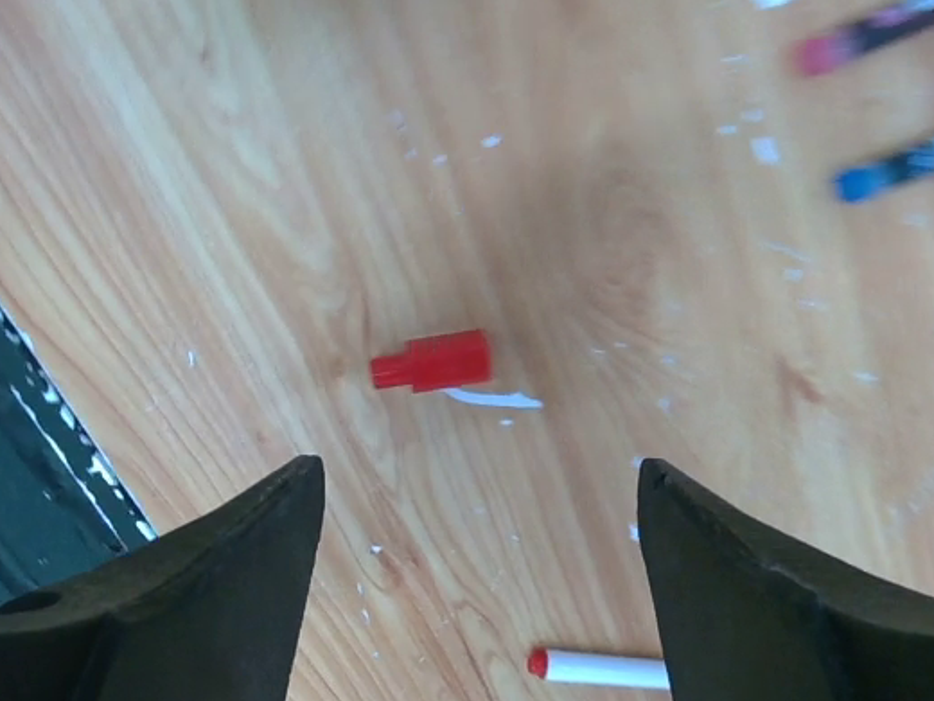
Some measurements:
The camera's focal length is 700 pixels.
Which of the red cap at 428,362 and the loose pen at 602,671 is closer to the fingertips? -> red cap
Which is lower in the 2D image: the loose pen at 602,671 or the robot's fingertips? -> the loose pen at 602,671
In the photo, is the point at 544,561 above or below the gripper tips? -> below
